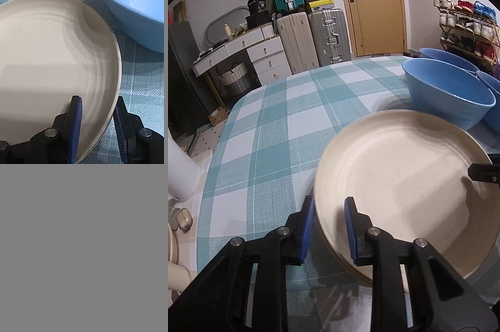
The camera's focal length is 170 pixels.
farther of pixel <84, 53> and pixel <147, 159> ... pixel <84, 53>
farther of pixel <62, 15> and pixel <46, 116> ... pixel <62, 15>
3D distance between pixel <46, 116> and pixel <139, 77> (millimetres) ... 112
